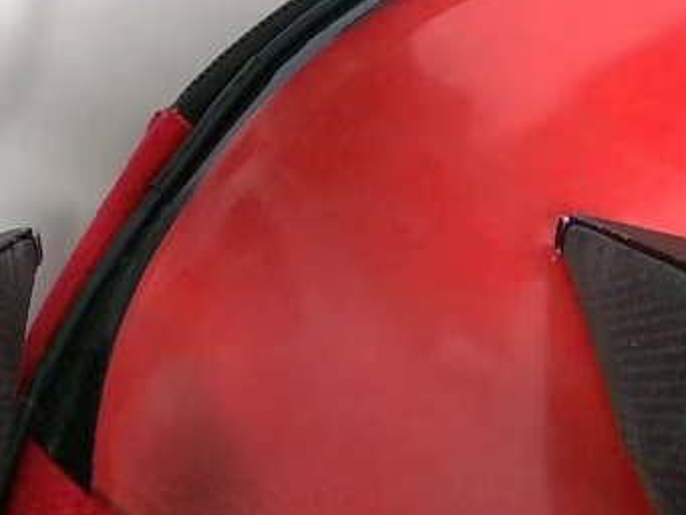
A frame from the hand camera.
Operator: Estimate the camera's range to the point at 338,69. In cm, please. Round it. Leave out the unit.
Robot: 11
Operator: Estimate the camera's range to the point at 254,232. In cm, please. Round it. Leave out the unit.
Robot: 10
Operator: Estimate the camera's range to the point at 127,347. In cm, please. Round it. Leave out the unit.
Robot: 9
Operator: Estimate the camera's range to the point at 461,216. In cm, please. Round it. Leave out the unit.
Robot: 11
